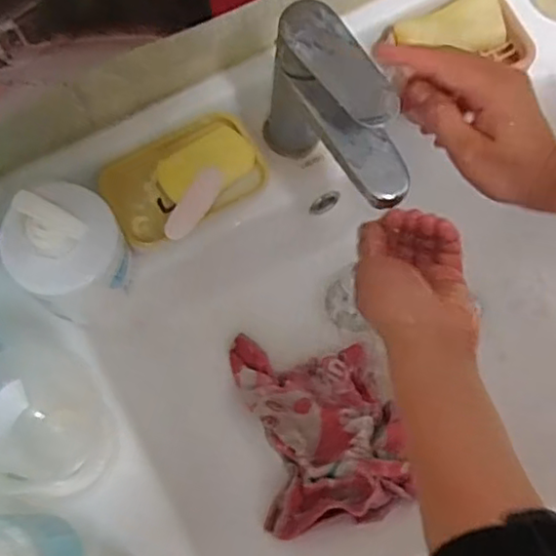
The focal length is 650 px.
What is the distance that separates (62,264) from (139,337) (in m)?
0.162

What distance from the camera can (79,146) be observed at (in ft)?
1.751

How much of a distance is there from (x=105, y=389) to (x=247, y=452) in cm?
16.1

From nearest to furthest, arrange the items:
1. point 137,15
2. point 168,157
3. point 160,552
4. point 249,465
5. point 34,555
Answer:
1. point 137,15
2. point 34,555
3. point 160,552
4. point 168,157
5. point 249,465

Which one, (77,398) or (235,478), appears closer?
(77,398)

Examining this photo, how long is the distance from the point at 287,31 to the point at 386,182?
0.395 feet

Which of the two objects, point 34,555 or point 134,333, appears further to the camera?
point 134,333

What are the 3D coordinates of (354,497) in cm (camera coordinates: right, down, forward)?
(6.6, 18.9, 55.1)

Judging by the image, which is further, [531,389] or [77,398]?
[531,389]

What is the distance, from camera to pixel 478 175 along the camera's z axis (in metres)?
0.441

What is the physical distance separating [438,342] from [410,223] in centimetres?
10.4

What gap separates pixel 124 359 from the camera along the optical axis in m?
0.552

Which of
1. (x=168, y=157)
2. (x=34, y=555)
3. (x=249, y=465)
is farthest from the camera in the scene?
(x=249, y=465)

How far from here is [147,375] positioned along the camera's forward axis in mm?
568

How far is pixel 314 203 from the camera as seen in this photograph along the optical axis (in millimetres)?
591

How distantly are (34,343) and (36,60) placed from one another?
12.36 inches

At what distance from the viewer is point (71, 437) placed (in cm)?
49.4

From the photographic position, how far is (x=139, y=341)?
58.4 cm

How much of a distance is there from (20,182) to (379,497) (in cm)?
39.5

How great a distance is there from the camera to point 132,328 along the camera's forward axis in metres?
0.582

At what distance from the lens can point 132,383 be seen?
0.544 metres

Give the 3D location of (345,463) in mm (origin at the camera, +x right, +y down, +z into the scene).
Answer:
(60, 164, 568)

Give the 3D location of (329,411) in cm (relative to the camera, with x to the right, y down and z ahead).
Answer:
(4.9, 12.9, 62.1)
